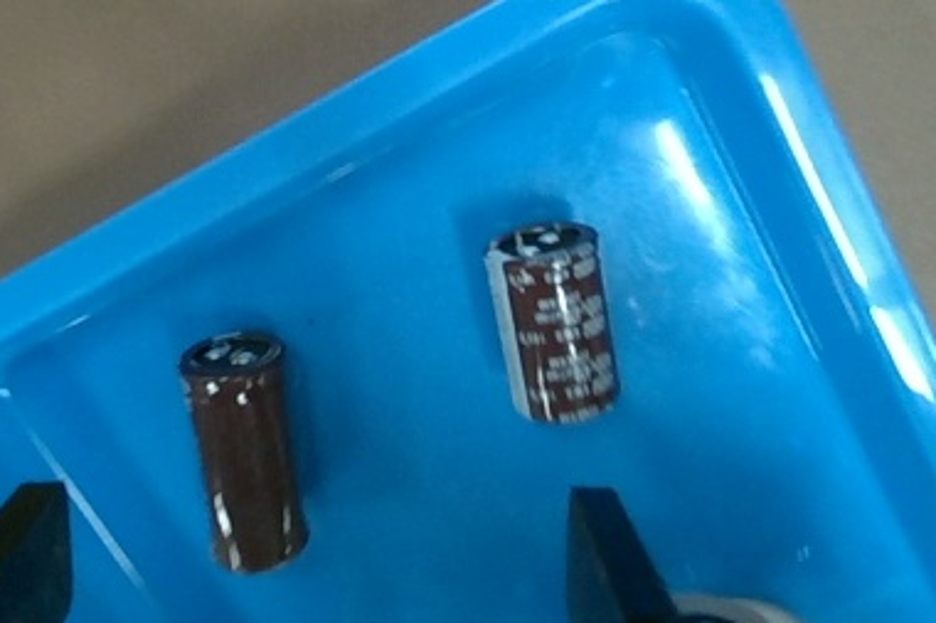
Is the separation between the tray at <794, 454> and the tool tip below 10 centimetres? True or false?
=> false
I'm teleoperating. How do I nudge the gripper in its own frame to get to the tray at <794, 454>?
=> 13.2 centimetres to the right, 2.6 centimetres down, 11.3 centimetres forward
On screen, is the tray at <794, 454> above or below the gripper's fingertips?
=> above
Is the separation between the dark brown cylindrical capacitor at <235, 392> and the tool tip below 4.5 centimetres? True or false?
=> false
